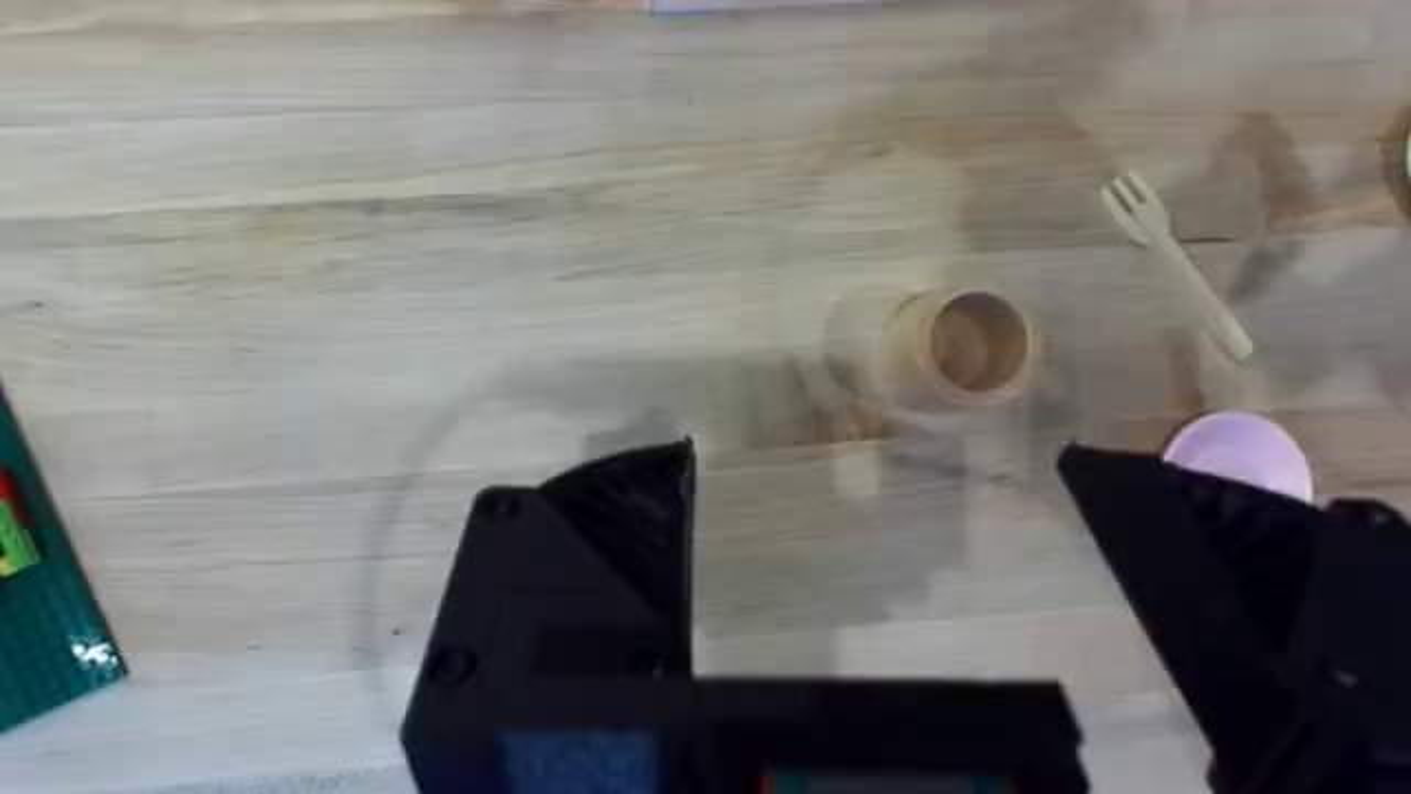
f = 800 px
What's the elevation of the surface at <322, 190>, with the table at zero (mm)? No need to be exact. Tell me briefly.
It's 0 millimetres up.
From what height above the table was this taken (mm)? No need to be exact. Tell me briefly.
It's 400 millimetres up.
